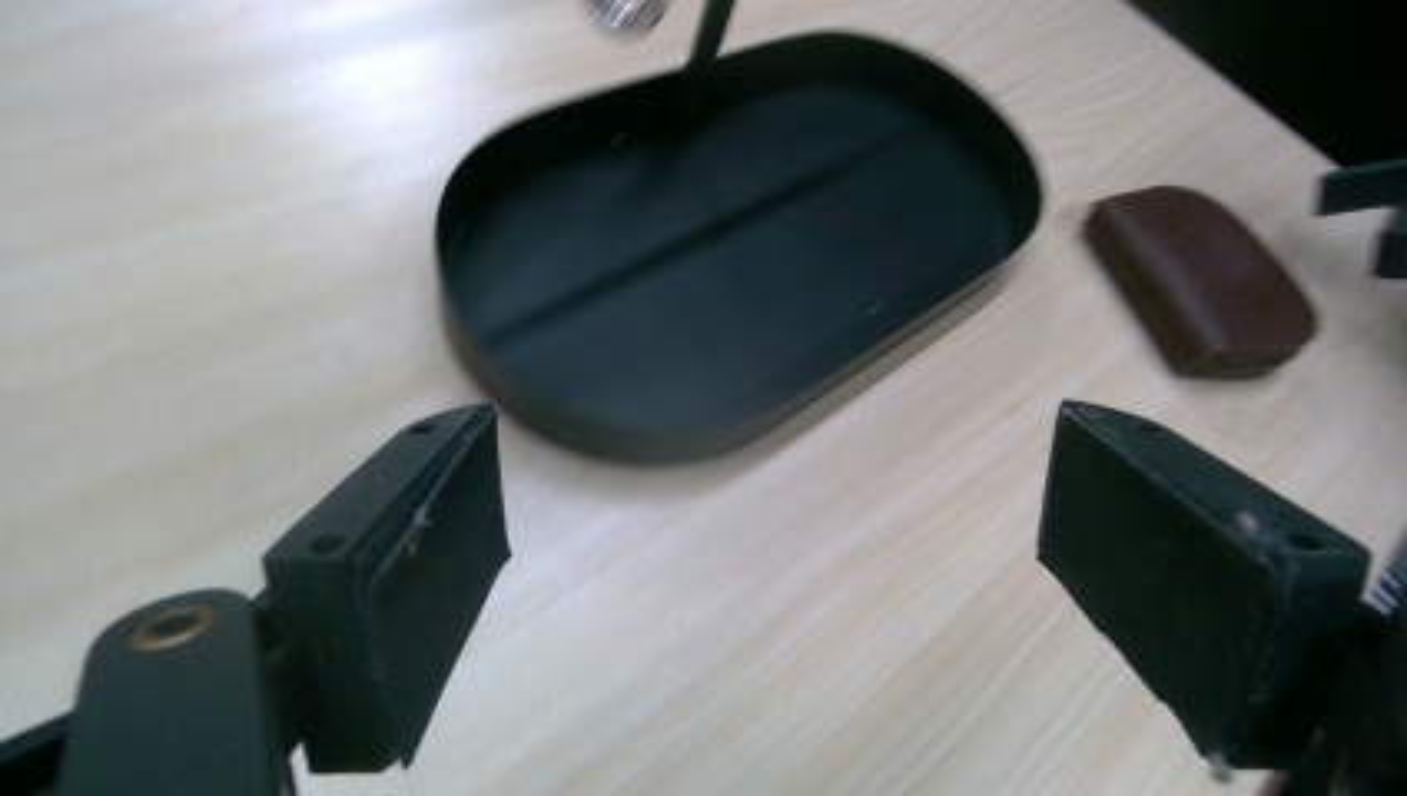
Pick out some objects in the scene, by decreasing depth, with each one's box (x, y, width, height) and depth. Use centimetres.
dark brown leather case: [1085, 186, 229, 192]; 33.7 cm
black oval tray: [438, 33, 604, 428]; 30.0 cm

